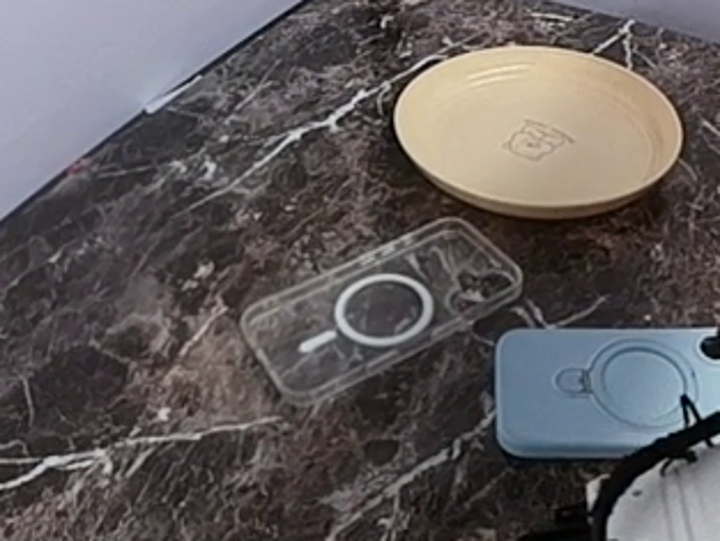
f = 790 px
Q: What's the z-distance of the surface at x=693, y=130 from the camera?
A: Estimated at 0.549 metres.
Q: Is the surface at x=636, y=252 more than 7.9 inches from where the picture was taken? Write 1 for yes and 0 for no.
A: 1
